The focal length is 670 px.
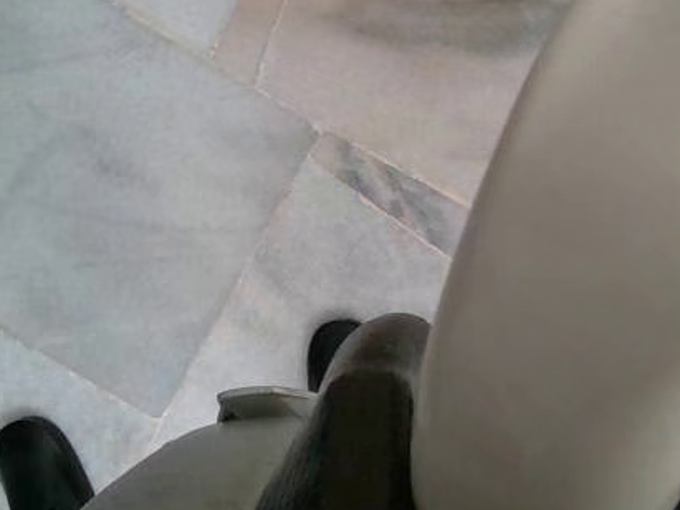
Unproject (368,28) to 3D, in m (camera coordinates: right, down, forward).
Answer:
(0.028, -0.207, 0.634)

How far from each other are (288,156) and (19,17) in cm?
28.5

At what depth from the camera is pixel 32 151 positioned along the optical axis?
2.221ft

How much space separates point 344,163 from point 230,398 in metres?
0.48

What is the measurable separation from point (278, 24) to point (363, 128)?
4.85 inches

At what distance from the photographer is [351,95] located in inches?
25.04

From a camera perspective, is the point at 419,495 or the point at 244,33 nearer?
the point at 419,495

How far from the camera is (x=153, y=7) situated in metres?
0.66

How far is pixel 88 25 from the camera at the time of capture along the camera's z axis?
0.67 m

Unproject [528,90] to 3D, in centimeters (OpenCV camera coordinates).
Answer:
(2.3, -2.0, 8.0)

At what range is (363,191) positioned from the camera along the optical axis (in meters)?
0.63

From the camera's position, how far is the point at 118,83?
2.190 feet

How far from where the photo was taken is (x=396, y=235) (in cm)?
63.0

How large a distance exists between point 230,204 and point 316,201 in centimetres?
8.1

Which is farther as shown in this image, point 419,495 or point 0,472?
point 0,472

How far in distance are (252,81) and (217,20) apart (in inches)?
2.54

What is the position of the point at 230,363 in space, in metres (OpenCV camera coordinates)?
(-0.103, 0.104, 0.651)

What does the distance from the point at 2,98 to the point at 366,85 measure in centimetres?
34.5

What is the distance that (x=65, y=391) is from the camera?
66.9 cm

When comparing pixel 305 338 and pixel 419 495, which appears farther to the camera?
pixel 305 338

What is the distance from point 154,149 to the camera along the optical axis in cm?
66.1
